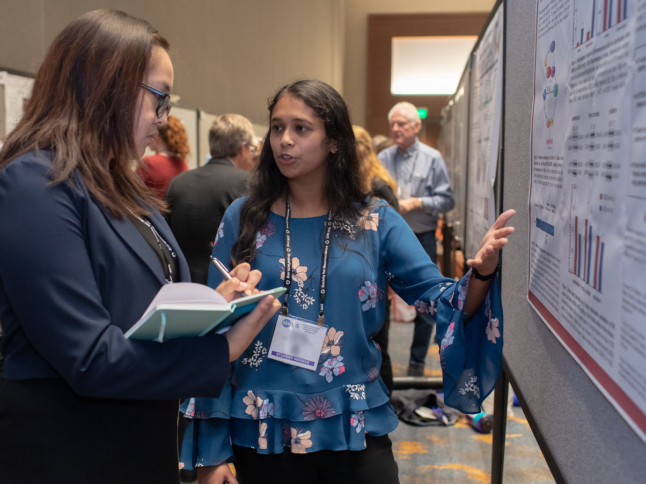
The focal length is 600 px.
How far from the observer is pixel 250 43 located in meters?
7.88

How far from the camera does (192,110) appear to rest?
5.93 metres

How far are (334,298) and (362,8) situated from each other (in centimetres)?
1247

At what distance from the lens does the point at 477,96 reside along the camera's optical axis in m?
2.55

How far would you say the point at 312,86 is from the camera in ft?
5.06

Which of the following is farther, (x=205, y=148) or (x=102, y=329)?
(x=205, y=148)

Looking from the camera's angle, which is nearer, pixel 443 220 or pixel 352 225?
pixel 352 225

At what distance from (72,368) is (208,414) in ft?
1.80

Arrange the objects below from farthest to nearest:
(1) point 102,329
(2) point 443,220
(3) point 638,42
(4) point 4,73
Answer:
(2) point 443,220 > (4) point 4,73 > (1) point 102,329 > (3) point 638,42

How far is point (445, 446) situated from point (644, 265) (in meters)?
2.67

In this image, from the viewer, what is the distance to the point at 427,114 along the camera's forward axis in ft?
40.1

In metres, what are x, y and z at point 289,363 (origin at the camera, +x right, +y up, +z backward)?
(-0.08, -0.27, -1.35)

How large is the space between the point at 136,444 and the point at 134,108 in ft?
1.91

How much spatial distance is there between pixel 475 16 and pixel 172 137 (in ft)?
33.3

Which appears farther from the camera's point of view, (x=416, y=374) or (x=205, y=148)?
(x=205, y=148)

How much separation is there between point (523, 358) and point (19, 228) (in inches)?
43.5

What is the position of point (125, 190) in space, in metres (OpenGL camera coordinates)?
(-0.37, 0.10, -1.09)

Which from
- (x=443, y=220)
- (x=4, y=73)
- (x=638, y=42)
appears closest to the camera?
(x=638, y=42)

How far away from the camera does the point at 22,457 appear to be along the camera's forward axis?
955 mm

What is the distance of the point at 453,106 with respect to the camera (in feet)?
15.0

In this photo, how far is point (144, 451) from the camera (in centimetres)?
104

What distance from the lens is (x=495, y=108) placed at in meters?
1.82

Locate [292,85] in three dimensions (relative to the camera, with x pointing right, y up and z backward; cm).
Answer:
(-8, 41, -155)
